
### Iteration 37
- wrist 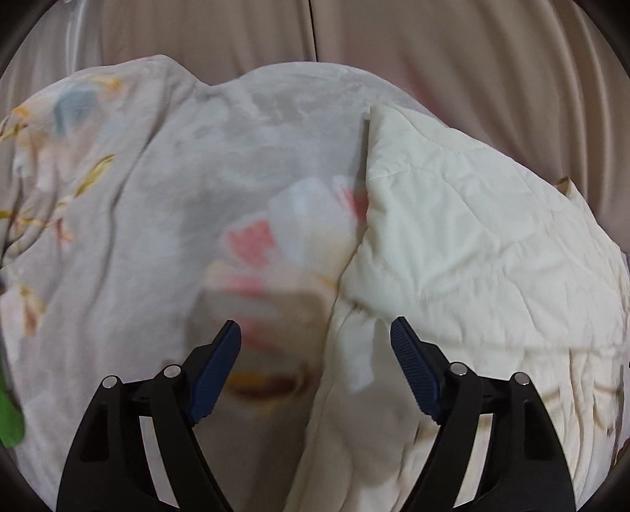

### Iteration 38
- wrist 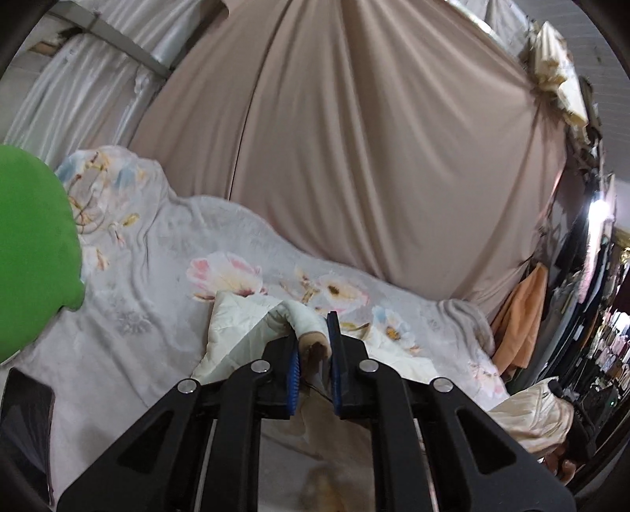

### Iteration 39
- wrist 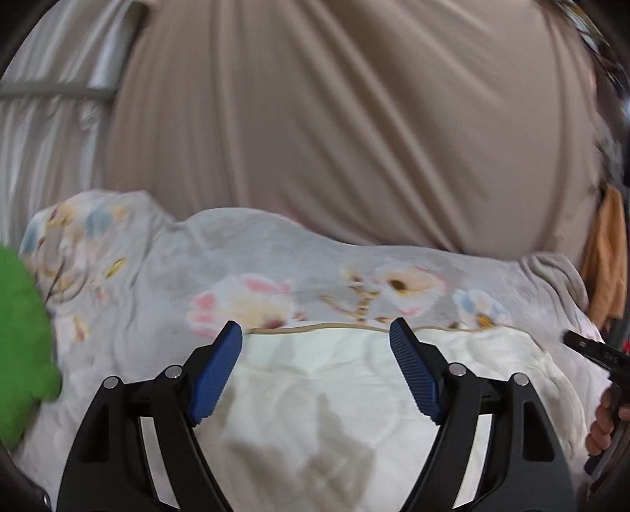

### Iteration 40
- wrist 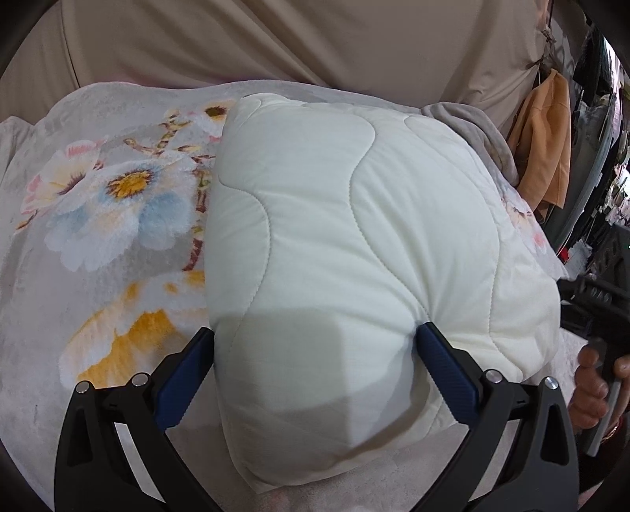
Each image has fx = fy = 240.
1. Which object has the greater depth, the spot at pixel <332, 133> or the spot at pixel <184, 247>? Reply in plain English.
In this photo, of the spot at pixel <332, 133> and the spot at pixel <184, 247>, the more distant one is the spot at pixel <184, 247>.
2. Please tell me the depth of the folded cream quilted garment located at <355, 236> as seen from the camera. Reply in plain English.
Measured from the camera, the folded cream quilted garment located at <355, 236> is 11.1 centimetres away.
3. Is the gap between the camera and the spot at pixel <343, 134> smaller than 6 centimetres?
no
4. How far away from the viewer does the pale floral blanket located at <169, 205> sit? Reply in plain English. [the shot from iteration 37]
From the lens, the pale floral blanket located at <169, 205> is about 18.4 centimetres away.
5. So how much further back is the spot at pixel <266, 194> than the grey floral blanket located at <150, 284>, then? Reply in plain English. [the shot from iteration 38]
How much farther the spot at pixel <266, 194> is than the grey floral blanket located at <150, 284> from the camera: 35.4 centimetres.
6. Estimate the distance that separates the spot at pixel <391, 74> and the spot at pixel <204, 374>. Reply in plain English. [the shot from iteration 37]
As the crow flies, the spot at pixel <391, 74> to the spot at pixel <204, 374> is 39.5 centimetres.
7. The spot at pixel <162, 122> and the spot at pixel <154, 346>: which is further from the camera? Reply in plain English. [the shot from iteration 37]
Comparing the spot at pixel <154, 346> and the spot at pixel <162, 122>, the more distant object is the spot at pixel <162, 122>.
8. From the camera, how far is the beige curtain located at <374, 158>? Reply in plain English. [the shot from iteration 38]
From where the picture was taken, the beige curtain located at <374, 158> is about 65.9 centimetres away.
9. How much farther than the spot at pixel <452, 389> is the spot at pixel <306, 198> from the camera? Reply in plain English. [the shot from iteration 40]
The spot at pixel <306, 198> is more remote from the camera than the spot at pixel <452, 389> by 4.4 centimetres.
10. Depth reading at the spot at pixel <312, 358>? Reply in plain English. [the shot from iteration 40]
In camera coordinates, the spot at pixel <312, 358> has a depth of 8.9 centimetres.
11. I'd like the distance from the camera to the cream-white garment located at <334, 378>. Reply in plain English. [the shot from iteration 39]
Relative to the camera, the cream-white garment located at <334, 378> sits at a depth of 21.7 centimetres.
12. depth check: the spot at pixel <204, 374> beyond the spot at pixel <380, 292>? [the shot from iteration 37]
no
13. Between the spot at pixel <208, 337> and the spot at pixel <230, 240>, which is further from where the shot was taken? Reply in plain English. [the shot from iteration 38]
Between the spot at pixel <208, 337> and the spot at pixel <230, 240>, the one that lies farther from the camera is the spot at pixel <230, 240>.
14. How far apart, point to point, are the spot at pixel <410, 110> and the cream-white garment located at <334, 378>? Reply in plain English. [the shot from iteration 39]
Measured point to point, the spot at pixel <410, 110> and the cream-white garment located at <334, 378> are 51.7 centimetres apart.
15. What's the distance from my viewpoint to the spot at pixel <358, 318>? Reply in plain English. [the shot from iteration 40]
The camera sees the spot at pixel <358, 318> at a depth of 9.8 centimetres.
